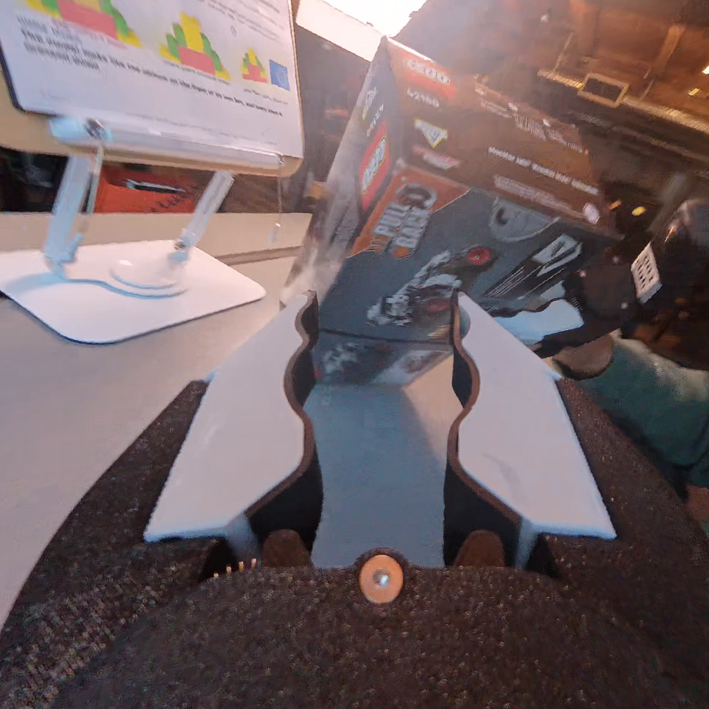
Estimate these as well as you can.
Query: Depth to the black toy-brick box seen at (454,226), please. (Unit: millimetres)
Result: It's 176 mm away.
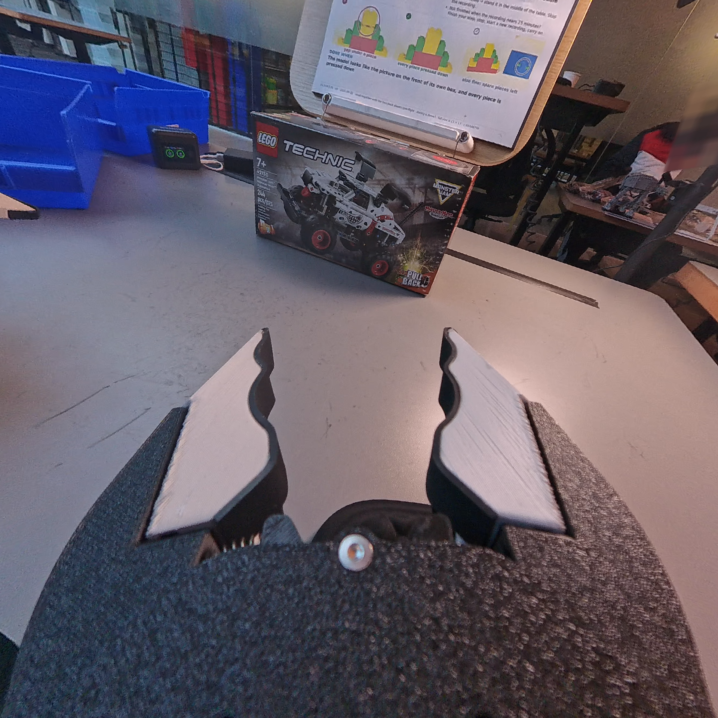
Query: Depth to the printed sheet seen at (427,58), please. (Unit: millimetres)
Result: It's 377 mm away.
